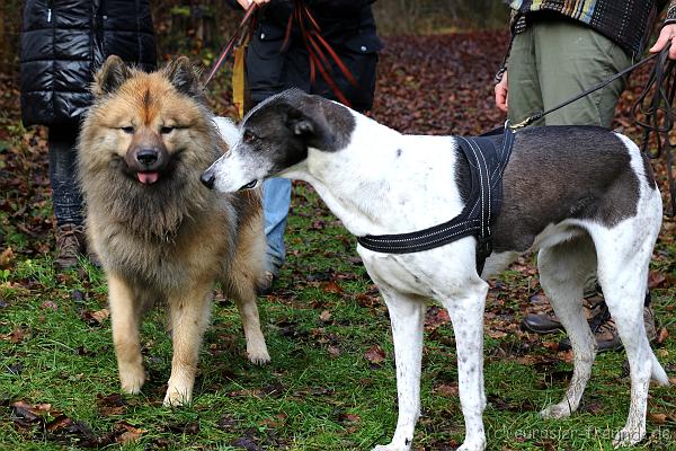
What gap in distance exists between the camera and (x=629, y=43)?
13.8 ft

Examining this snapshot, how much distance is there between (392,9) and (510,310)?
26.5 metres

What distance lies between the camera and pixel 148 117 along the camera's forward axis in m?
3.92

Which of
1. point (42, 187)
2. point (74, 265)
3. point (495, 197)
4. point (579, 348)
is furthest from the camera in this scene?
point (42, 187)

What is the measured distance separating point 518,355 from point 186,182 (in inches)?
84.2

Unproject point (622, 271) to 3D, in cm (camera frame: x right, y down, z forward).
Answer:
(119, 19, 344)

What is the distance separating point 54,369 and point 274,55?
249 cm

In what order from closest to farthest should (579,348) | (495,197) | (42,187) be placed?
1. (495,197)
2. (579,348)
3. (42,187)

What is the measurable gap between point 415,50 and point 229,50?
20091 mm

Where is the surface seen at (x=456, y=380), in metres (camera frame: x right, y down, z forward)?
(0.63, 0.82, 4.35)

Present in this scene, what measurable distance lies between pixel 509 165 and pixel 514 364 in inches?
60.7

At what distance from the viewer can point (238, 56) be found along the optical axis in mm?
5035

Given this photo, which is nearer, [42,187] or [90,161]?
[90,161]

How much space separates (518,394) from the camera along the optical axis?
4.14 meters

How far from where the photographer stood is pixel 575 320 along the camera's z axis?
3.92 metres

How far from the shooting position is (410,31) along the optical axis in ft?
99.9

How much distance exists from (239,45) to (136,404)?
7.38ft

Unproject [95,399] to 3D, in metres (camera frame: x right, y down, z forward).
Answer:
(-1.17, 0.84, 3.99)

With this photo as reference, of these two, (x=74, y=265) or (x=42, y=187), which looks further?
(x=42, y=187)

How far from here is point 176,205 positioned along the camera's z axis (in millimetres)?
4086

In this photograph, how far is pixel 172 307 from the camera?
4199 mm

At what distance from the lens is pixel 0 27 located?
12.1 metres

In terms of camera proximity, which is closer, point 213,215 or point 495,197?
point 495,197
